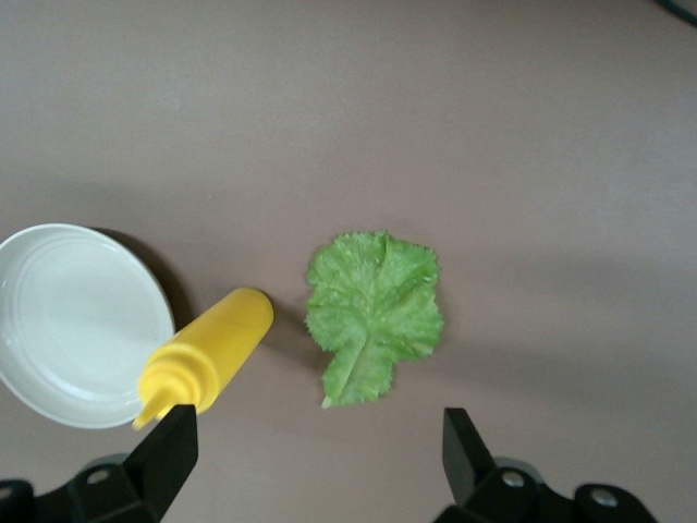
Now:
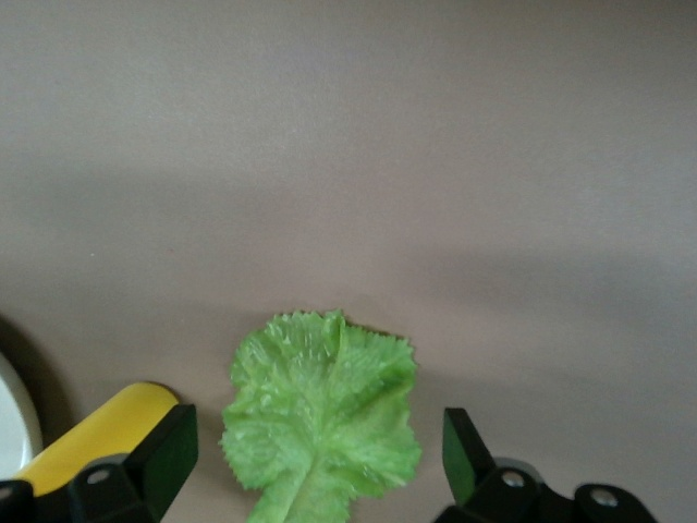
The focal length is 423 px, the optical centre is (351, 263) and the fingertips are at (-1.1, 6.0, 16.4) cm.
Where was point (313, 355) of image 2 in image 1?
[367, 262]
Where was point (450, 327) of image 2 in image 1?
[462, 240]
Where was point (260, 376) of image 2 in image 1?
[330, 278]
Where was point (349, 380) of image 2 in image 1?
[392, 275]
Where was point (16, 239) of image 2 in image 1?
[156, 189]
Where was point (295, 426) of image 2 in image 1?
[354, 313]
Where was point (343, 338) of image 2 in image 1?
[388, 247]
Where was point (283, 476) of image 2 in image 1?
[347, 346]
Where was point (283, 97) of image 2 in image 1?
[345, 81]
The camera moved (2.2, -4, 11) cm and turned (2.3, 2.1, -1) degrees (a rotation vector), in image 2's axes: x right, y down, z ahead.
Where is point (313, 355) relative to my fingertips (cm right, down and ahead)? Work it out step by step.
Same point in image 1: (367, 262)
Lens distortion: small
With the camera's turn undone = (367, 262) rotated by (-2.3, -2.1, 1) degrees = (351, 279)
Shift in y = 279 − 355 = -76 px
Pixels from centre = 279 − 263 = 16 px
Depth = (focal length × move down − pixels from centre × move ahead) ÷ shift = (423 × (-4) − 16 × 11) ÷ (-76) = (-1692 − 176) ÷ (-76) = -1868 ÷ (-76) = 24.6 cm
Right of the camera = (x − centre x) × depth ÷ focal length = (313 − 351) × 24.6 ÷ 423 = -2.2 cm
Down from the camera = (y − centre y) × depth ÷ focal length = (355 − 263) × 24.6 ÷ 423 = 5.4 cm
From the fingertips = (right, down, depth) − fingertips = (-2.2, 5.4, 24.6) − (-1.1, 6.0, 16.4) = (-1.1, -0.6, 8.2) cm
Between the fingers? no
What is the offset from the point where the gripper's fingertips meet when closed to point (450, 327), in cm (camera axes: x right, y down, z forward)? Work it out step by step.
Same point in image 1: (462, 240)
Lens distortion: small
With the camera's turn undone = (462, 240) rotated by (-2.3, -2.1, 1) degrees = (446, 259)
Shift in y = 259 − 327 = -68 px
Pixels from centre = 259 − 263 = -4 px
Depth = (focal length × move down − pixels from centre × move ahead) ÷ shift = (423 × (-4) − (-4) × 11) ÷ (-68) = (-1692 − (-44)) ÷ (-68) = -1648 ÷ (-68) = 24.2 cm
Right of the camera = (x − centre x) × depth ÷ focal length = (450 − 351) × 24.2 ÷ 423 = 5.7 cm
Down from the camera = (y − centre y) × depth ÷ focal length = (327 − 263) × 24.2 ÷ 423 = 3.7 cm
From the fingertips = (right, down, depth) − fingertips = (5.7, 3.7, 24.2) − (-1.1, 6.0, 16.4) = (6.8, -2.3, 7.8) cm
Between the fingers? no
